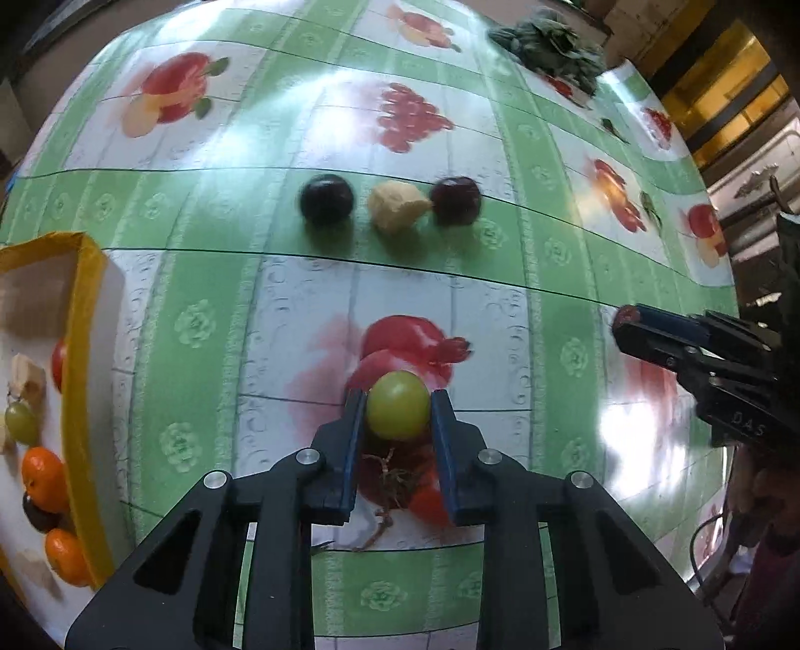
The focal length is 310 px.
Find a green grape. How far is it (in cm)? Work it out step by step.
Location: (398, 413)
Edge pixels: (395, 440), (402, 370)
Size in pixels = √((402 - 395)² + (440 - 370)²) = 70 px
Real size ≈ 2.7 cm
Depth = focal length × real size / size in pixels = 310 × 2.7 / 70 = 12.0 cm
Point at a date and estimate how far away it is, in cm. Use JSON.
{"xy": [628, 315], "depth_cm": 14.5}
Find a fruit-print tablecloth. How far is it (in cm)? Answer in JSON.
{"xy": [225, 310], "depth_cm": 12.9}
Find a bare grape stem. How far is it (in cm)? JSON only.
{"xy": [388, 480], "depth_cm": 12.3}
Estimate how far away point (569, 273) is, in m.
0.176
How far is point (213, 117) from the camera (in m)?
0.152
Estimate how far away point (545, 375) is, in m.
0.153
